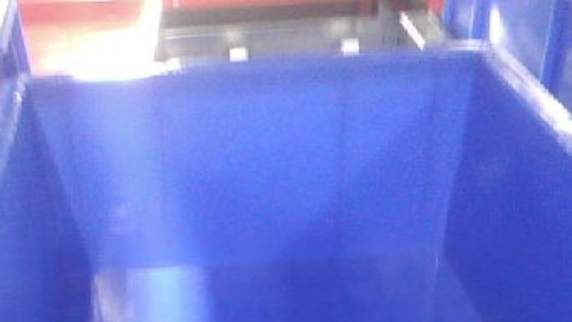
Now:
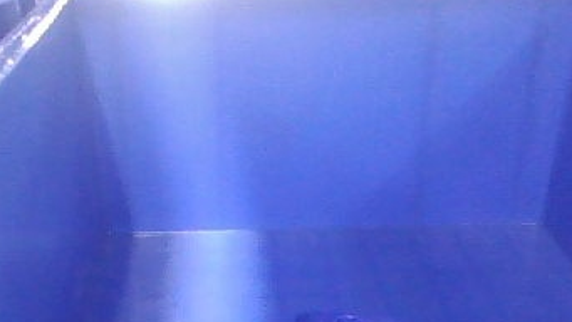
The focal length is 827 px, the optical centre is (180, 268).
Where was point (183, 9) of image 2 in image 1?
[127, 91]
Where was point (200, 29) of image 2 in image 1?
[142, 107]
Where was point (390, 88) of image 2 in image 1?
[310, 148]
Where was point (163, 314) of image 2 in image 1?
out of view
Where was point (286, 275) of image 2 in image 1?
[229, 315]
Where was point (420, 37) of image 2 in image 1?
[333, 106]
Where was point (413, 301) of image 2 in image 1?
out of view
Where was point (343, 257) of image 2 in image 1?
[276, 293]
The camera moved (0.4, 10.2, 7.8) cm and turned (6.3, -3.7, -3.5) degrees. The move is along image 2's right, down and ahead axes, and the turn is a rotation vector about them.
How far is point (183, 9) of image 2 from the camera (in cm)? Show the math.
In image 1: (127, 91)
Lens distortion: small
With the camera's turn undone = (127, 91) rotated by (-6.3, 3.7, 3.5) degrees = (189, 183)
Disparity in y = 183 - 9 = 174 px
Pixels from centre = 183 - 268 = -85 px
Depth = (focal length * move down - pixels from centre * move ahead) / disparity = (827 * 10.2 - (-85) * 7.8) / 174 = (8435.4 - (-663)) / 174 = 9098.4 / 174 = 52.3 cm
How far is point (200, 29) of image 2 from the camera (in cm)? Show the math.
In image 1: (142, 107)
Lens distortion: small
With the camera's turn undone = (142, 107) rotated by (-6.3, 3.7, 3.5) degrees = (203, 199)
Disparity in y = 199 - 29 = 170 px
Pixels from centre = 199 - 268 = -69 px
Depth = (focal length * move down - pixels from centre * move ahead) / disparity = (827 * 10.2 - (-69) * 7.8) / 170 = (8435.4 - (-538.2)) / 170 = 8973.6 / 170 = 52.8 cm
